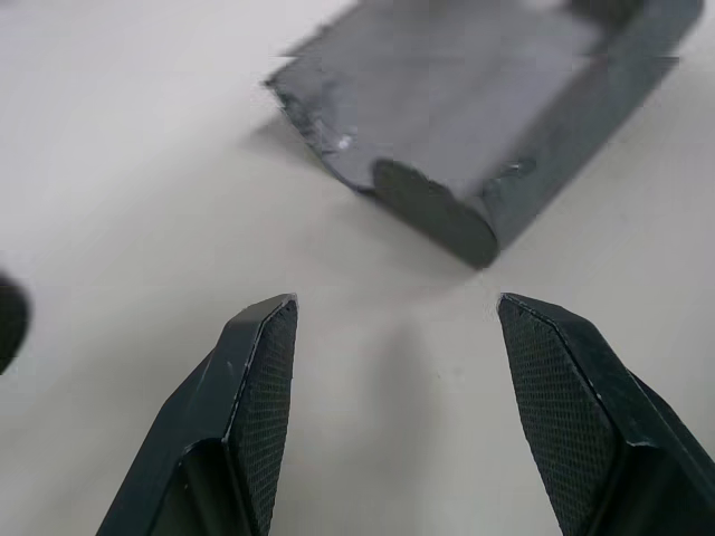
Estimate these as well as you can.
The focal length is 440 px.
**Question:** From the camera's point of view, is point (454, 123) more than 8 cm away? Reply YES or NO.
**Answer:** YES

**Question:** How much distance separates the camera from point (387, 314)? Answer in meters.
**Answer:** 0.158 m

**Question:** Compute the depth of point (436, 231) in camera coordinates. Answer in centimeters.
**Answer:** 16.8 cm

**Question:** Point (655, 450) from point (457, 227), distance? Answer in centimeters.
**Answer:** 10.6 cm

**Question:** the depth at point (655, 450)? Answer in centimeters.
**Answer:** 5.7 cm

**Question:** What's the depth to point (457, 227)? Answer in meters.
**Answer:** 0.155 m

